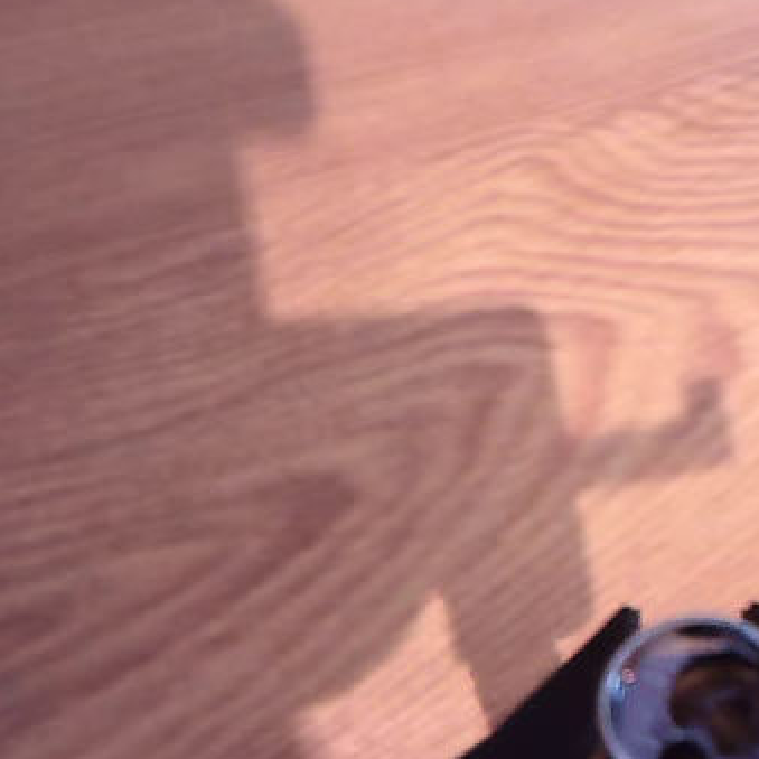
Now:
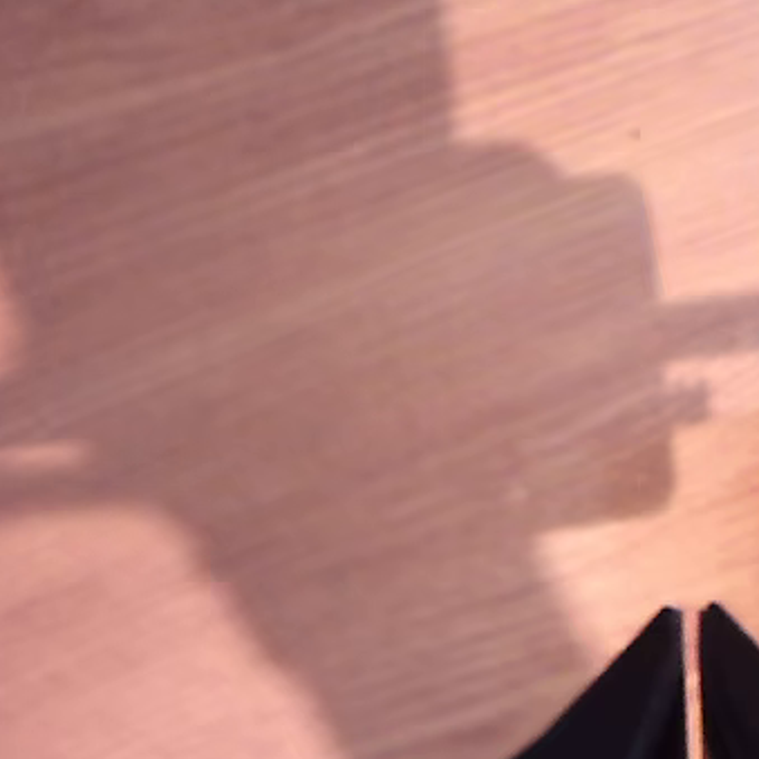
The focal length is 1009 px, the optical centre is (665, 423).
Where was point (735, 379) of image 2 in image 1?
[353, 226]
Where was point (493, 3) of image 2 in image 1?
out of view
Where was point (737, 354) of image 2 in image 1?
[355, 200]
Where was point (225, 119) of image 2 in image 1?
out of view
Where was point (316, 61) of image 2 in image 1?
out of view
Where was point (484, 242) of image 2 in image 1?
[47, 47]
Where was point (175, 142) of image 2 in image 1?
out of view
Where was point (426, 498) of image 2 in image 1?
out of view
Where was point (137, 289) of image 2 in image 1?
out of view
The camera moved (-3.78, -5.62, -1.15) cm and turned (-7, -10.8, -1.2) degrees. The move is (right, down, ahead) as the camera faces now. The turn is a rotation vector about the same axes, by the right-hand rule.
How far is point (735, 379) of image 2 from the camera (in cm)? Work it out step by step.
In image 1: (353, 226)
Lens distortion: small
Corrected for the turn = (353, 226) rotated by (7, 10.8, 1.2) degrees = (551, 100)
Disparity in y = 100 - 379 = -279 px
Pixels from centre = 100 - 423 = -323 px
Depth = (focal length · move down - pixels from centre · move ahead) / disparity = (1009 · (-5.62) - (-323) · (-1.15)) / (-279) = (-5670.58 - 371.45) / (-279) = -6042.03 / (-279) = 21.7 cm
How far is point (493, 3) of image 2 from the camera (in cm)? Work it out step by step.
In image 1: out of view, so can't triangulate
Estimated depth ≈ 19.8 cm
